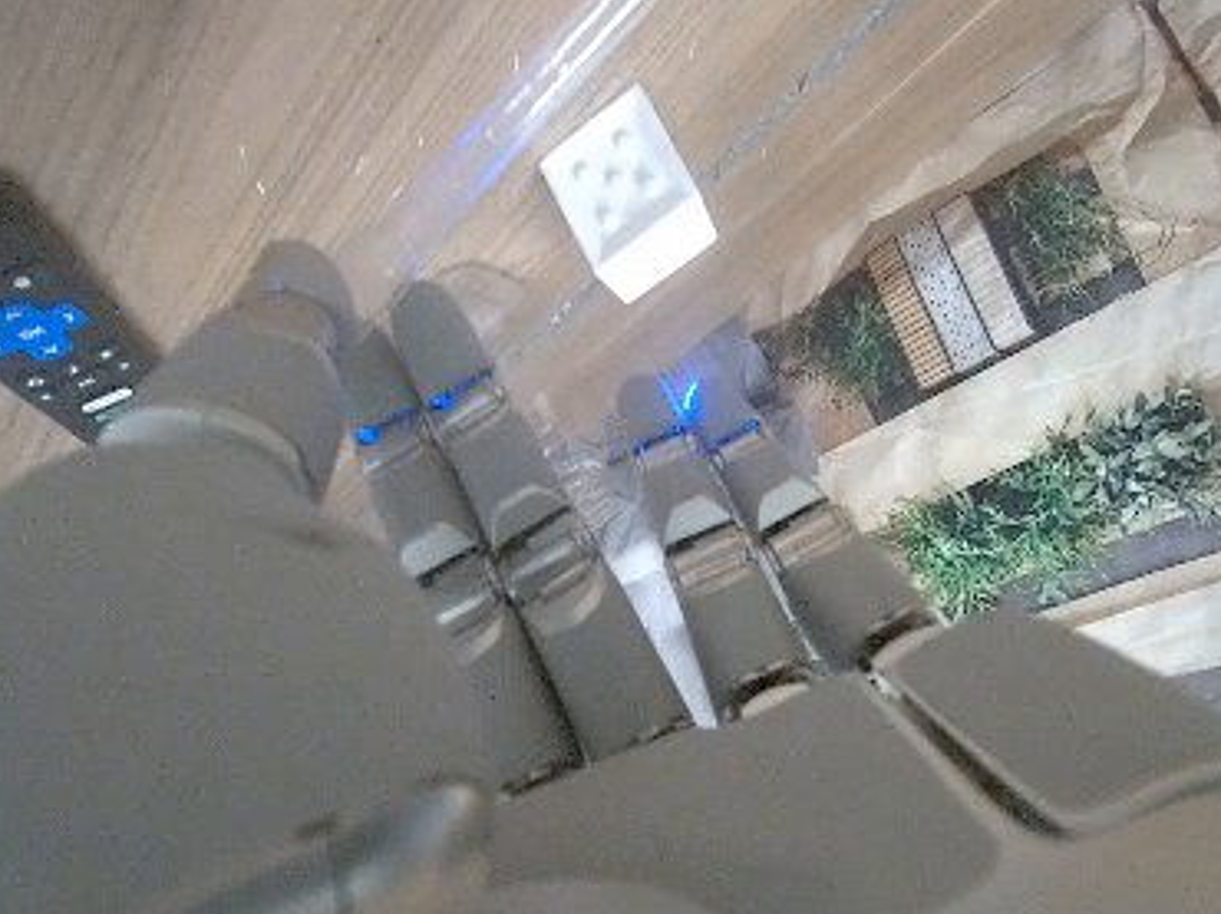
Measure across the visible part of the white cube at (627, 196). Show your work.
Real size ≈ 5.2 cm
Endpoints: (572, 228), (684, 165)
Size in the image = sqrt((684 - 572)^2 + (228 - 165)^2) = 129 px
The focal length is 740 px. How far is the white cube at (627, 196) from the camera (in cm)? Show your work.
Distance from the camera = focal length * real size / size in the image = 740 * 5.2 / 129 = 29.8 cm
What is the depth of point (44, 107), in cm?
18.6
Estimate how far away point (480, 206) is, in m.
0.33
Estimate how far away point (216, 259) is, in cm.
26.4
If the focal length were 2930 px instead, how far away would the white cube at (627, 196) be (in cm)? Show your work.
Distance from the camera = focal length * real size / size in the image = 2930 * 5.2 / 129 = 118.1 cm
